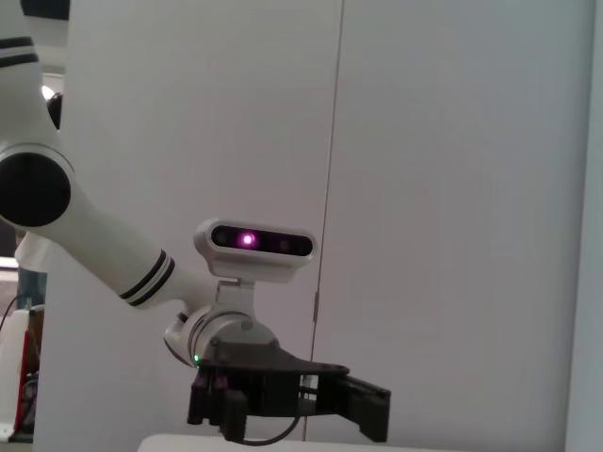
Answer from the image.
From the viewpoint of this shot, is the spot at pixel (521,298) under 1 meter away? Yes.
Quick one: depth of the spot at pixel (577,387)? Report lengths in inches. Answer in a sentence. From the lens, the spot at pixel (577,387) is about 30.7 inches away.
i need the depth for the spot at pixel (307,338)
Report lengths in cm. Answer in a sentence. Relative to the camera, the spot at pixel (307,338) sits at a depth of 78.5 centimeters.
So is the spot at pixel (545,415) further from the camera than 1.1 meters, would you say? No.
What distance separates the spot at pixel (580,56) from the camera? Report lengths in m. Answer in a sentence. From where the picture was taken, the spot at pixel (580,56) is about 0.811 meters away.
